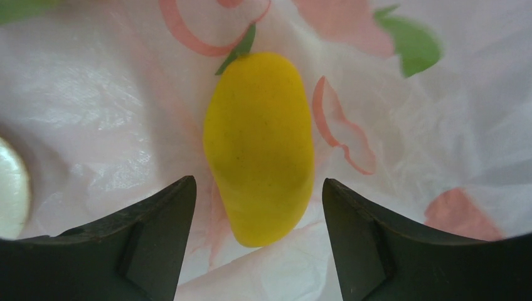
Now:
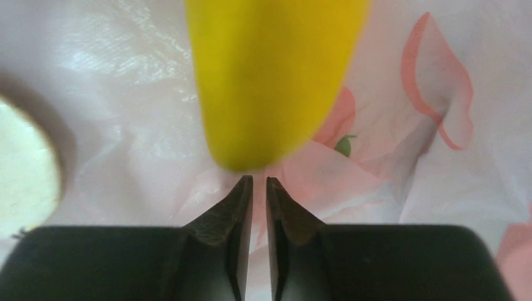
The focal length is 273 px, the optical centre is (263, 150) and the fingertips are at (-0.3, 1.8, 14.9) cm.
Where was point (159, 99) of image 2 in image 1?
[119, 141]
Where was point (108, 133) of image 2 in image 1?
[72, 169]
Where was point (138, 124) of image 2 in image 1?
[99, 161]
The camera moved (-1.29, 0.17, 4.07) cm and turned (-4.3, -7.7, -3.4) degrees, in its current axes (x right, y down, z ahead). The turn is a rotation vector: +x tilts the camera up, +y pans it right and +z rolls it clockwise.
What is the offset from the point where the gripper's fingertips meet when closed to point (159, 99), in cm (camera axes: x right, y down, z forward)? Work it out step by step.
Same point in image 1: (119, 141)
Lens distortion: small
Corrected for the turn = (119, 141) rotated by (4.3, 7.7, 3.4) degrees = (164, 114)
Disparity in y = 114 - 99 = 15 px
Pixels from centre = 114 - 150 = -36 px
Depth = (focal length * move down - pixels from centre * move ahead) / disparity = (273 * 0.17 - (-36) * 4.07) / 15 = (46.41 - (-146.52)) / 15 = 192.93 / 15 = 12.9 cm
Right of the camera = (x - centre x) * depth / focal length = (159 - 263) * 12.9 / 273 = -4.9 cm
Down from the camera = (y - centre y) * depth / focal length = (99 - 150) * 12.9 / 273 = -2.4 cm
Offset = (right, down, depth) - fingertips = (-4.9, -2.4, 12.9) - (-0.3, 1.8, 14.9) = (-4.6, -4.2, -2.0) cm
Between the fingers? no
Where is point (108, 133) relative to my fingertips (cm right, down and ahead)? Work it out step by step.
Same point in image 1: (72, 169)
Lens distortion: small, but the shift is too small to rely on once the turn is undone
Depth: about 13.6 cm
Right of the camera = (x - centre x) * depth / focal length = (108 - 263) * 13.6 / 273 = -7.7 cm
Down from the camera = (y - centre y) * depth / focal length = (133 - 150) * 13.6 / 273 = -0.8 cm
Offset = (right, down, depth) - fingertips = (-7.7, -0.8, 13.6) - (-0.3, 1.8, 14.9) = (-7.4, -2.6, -1.3) cm
Between the fingers? no
